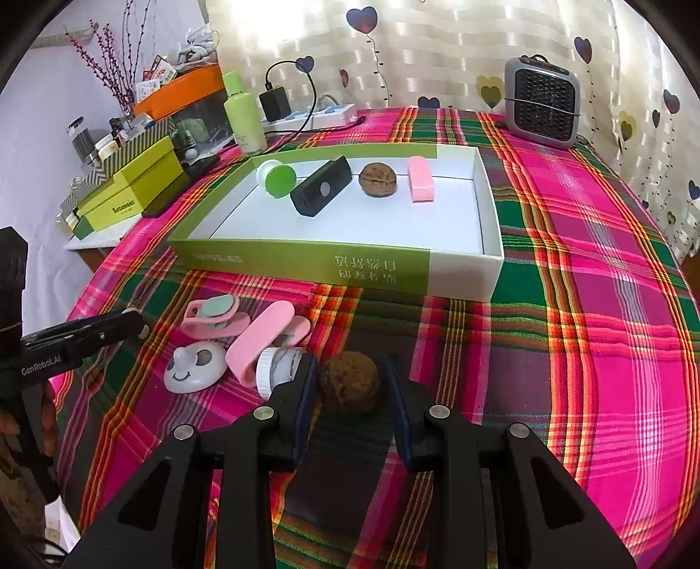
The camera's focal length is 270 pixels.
| the spot at 167,112 depth from viewpoint | 16.3 inches |
| the brown nut near 349,382 camera depth | 4.1 inches |
| depth of the spot at 435,453 | 2.5 inches |
| camera depth of the spot at 413,440 | 2.7 inches |
